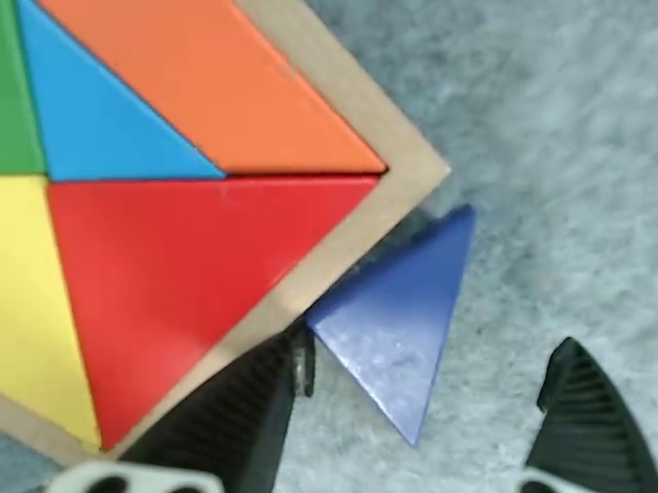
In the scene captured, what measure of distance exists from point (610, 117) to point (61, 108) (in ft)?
0.38

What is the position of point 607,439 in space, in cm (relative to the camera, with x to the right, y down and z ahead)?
(4.7, 3.4, 8.2)

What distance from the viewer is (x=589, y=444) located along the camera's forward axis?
0.08 meters

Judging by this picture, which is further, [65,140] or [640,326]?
[640,326]

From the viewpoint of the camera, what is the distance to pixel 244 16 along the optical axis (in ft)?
0.28

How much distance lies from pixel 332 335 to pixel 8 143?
0.08m

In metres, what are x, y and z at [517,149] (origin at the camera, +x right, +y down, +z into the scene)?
(0.041, -0.023, 0.108)

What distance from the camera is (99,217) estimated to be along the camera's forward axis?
0.10 meters

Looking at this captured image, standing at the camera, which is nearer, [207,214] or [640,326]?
[207,214]

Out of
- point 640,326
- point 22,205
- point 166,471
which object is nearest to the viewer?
point 166,471

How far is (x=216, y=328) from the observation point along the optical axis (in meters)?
0.10

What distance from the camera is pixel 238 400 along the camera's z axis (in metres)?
0.09

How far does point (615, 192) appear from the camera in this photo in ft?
0.37

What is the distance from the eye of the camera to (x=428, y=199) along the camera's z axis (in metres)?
0.11

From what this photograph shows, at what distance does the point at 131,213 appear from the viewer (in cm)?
9.5

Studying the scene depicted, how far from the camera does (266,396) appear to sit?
0.10m

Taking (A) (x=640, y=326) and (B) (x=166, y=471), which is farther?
(A) (x=640, y=326)

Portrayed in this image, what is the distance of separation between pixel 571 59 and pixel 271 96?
0.07 metres

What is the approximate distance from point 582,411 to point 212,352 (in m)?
0.08

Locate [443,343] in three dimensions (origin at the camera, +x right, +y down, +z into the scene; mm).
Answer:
(25, 24, 114)

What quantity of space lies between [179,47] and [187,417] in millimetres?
69

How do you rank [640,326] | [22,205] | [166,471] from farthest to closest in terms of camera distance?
[640,326] → [22,205] → [166,471]
